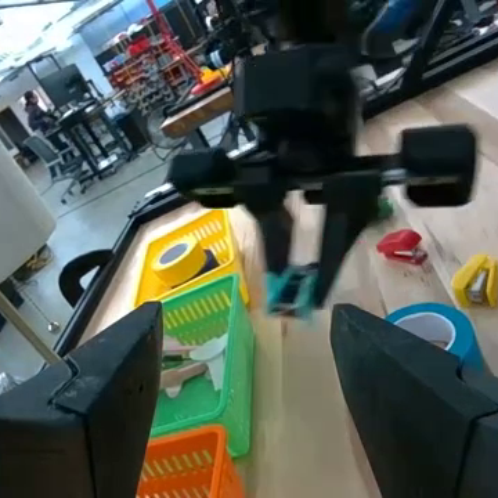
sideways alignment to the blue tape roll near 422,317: 12.4 centimeters right.
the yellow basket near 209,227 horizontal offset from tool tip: 1.9 centimeters left.
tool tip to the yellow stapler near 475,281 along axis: 18.4 centimeters.
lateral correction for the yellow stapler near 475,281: Right.
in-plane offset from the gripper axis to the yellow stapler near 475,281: 16.8 centimeters right, 6.7 centimeters down.
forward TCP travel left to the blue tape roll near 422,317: 16.2 centimeters.
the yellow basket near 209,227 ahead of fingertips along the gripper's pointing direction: 43.3 centimeters.
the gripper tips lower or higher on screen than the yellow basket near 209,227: Lower.
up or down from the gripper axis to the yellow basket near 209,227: Down.
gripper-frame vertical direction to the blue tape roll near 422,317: Down.
